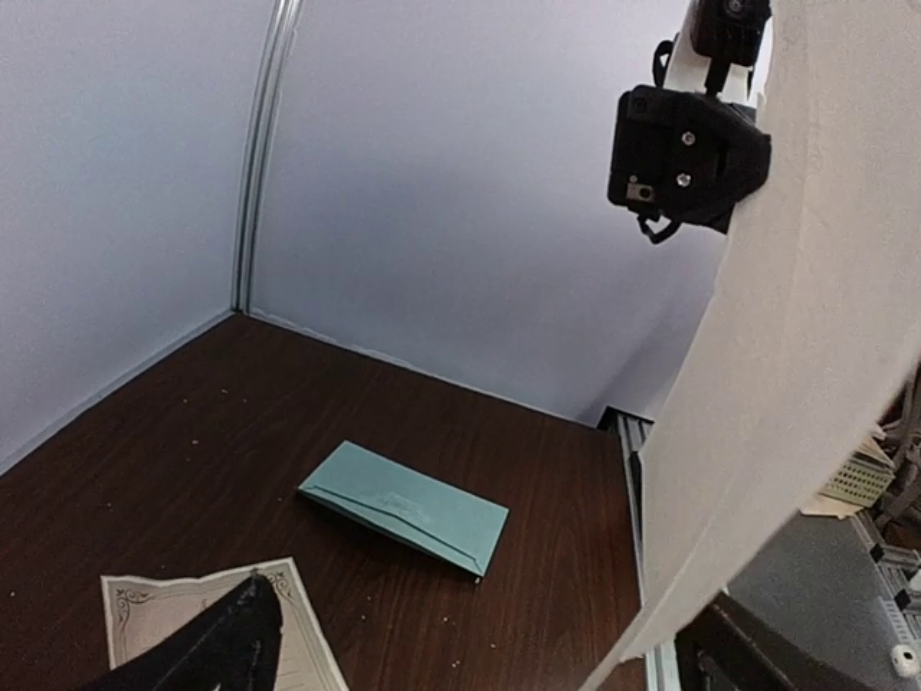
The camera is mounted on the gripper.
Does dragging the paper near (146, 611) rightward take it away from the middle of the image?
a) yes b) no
b
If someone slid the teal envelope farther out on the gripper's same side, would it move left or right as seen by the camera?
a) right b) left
b
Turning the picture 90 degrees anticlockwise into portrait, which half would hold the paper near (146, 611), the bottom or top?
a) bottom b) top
a
